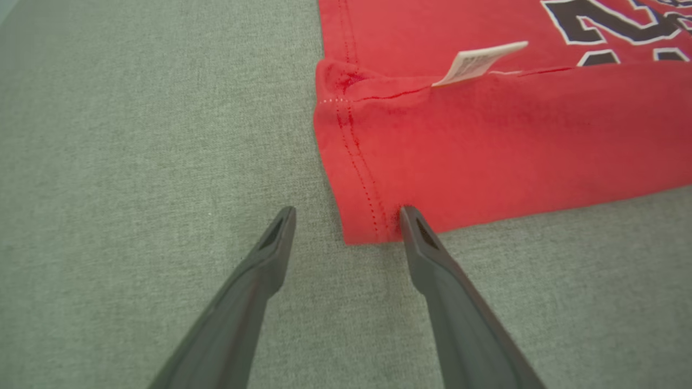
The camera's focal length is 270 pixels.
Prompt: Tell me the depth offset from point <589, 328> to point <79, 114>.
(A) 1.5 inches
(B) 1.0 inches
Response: A

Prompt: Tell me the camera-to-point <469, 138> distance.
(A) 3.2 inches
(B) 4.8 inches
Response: B

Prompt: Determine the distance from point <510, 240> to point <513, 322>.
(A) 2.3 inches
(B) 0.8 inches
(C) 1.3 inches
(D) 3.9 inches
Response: C

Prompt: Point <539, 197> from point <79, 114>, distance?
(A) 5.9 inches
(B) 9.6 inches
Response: B

